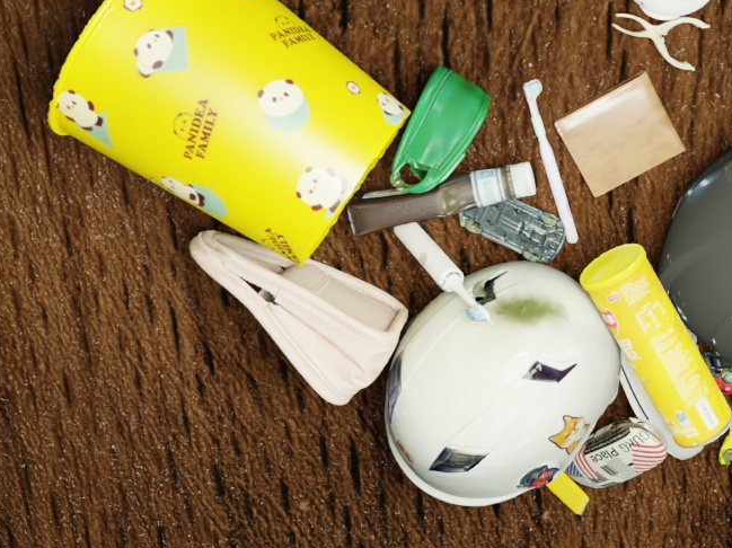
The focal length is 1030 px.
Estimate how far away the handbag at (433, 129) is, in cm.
105.7
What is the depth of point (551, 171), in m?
1.125
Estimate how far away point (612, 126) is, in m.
1.123
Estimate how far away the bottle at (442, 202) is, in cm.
109.4
